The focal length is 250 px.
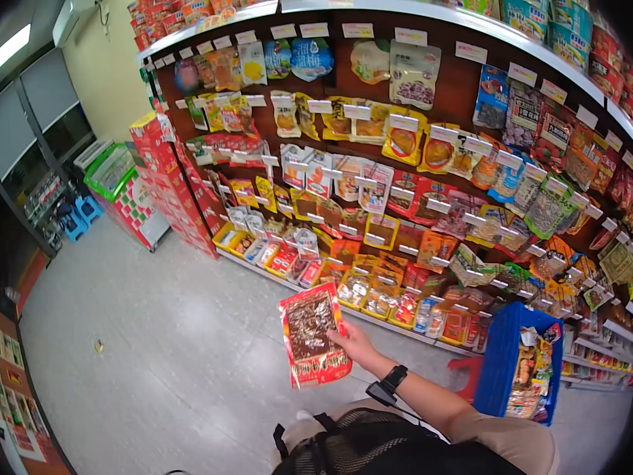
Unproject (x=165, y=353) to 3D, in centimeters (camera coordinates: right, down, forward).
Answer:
(-120.4, 92.8, 152.6)

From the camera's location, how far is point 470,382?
1.12m

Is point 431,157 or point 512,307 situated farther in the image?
point 512,307

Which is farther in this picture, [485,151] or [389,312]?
[389,312]

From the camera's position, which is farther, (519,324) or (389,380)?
(519,324)

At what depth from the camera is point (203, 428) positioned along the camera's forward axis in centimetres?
116.2

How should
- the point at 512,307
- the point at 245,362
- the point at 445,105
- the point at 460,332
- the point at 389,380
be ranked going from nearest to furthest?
the point at 389,380
the point at 445,105
the point at 512,307
the point at 460,332
the point at 245,362

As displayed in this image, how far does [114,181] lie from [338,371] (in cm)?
269.1

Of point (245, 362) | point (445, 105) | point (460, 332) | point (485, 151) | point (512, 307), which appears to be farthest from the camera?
point (245, 362)

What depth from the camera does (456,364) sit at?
133.4 centimetres

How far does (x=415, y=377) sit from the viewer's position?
16.67 inches

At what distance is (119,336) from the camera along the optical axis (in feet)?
5.12

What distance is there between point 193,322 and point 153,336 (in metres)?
0.43

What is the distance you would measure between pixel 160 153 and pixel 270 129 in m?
0.71

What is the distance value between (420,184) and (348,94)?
474mm

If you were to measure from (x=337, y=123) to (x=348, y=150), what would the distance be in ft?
0.42

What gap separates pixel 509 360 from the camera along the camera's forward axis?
72.0 centimetres

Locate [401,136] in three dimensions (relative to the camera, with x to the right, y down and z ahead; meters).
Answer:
(0.313, -0.369, 0.798)

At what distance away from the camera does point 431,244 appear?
1097 millimetres

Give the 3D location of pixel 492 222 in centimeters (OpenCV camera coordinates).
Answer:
(77.9, -6.9, 87.2)

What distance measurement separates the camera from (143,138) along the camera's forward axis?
42.28 inches

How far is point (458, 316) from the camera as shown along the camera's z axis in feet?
4.44

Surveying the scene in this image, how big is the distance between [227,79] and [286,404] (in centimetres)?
185.7
